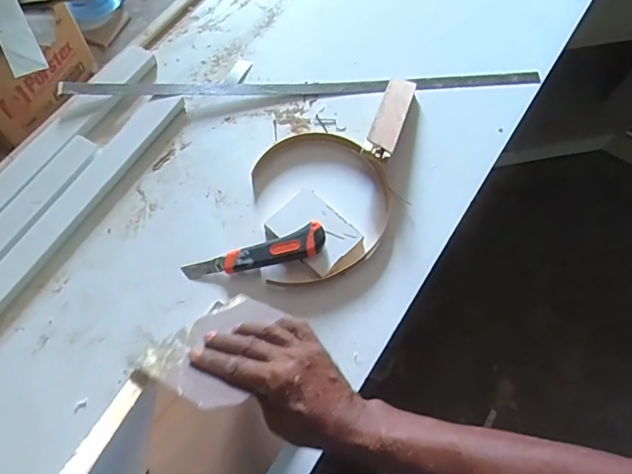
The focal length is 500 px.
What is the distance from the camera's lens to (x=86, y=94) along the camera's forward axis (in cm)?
74.6

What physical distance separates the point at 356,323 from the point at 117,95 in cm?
49.3

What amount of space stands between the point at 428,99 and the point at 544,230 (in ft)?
2.73

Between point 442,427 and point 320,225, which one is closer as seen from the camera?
point 442,427

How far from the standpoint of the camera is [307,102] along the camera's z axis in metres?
0.79

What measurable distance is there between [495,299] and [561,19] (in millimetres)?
810

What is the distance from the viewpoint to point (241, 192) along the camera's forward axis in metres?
0.71

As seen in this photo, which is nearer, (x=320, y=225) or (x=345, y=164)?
(x=320, y=225)

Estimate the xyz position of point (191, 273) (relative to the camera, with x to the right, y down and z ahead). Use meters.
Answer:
(-0.166, 0.048, 0.665)

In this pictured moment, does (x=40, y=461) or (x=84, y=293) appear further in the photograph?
(x=84, y=293)

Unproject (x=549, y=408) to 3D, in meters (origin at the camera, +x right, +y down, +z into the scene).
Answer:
(0.663, 0.487, 1.423)

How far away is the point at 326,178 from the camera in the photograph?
709 mm

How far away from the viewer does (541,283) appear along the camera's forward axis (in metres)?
1.55

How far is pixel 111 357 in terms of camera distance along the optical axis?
2.030 feet

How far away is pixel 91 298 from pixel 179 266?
0.12 metres

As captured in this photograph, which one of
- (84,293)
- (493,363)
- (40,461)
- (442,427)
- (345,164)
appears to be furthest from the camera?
(493,363)

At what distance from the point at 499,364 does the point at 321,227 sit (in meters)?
0.98

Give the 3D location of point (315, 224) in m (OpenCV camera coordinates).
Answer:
(-0.001, -0.016, 0.654)

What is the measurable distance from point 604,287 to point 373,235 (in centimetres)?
102.1

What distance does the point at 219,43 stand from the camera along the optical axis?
835mm

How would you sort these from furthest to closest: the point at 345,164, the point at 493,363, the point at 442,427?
the point at 493,363, the point at 345,164, the point at 442,427

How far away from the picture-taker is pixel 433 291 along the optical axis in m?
1.45

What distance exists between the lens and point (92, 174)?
0.71m
